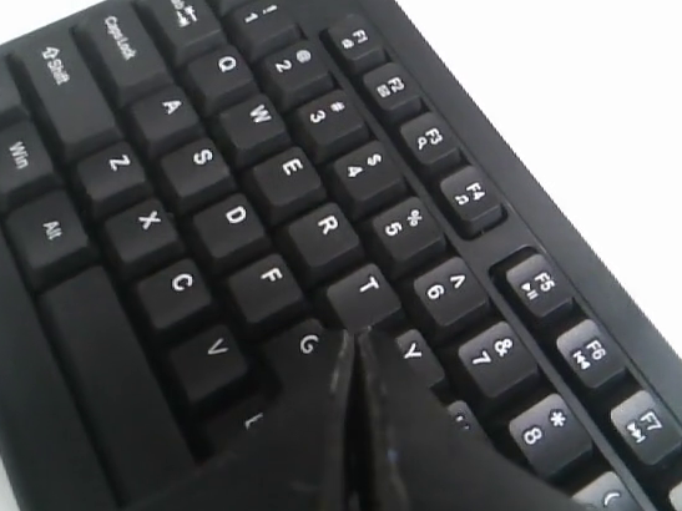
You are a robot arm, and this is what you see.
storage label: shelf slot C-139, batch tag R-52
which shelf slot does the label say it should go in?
it should go in shelf slot C-139.

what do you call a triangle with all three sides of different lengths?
it's called a scalene triangle.

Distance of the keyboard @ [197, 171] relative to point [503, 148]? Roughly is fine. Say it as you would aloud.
eight centimetres

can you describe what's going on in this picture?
a black keyboard with white lettering sits at an angle on a plain white surface. a dark gripper reaches in from the bottom edge and covers some of the keys.

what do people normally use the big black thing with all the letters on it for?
typing on a computer

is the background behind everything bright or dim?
very bright, almost washed out

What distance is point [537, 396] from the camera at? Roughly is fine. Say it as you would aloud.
fourteen centimetres

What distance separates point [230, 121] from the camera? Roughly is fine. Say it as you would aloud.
sixteen centimetres

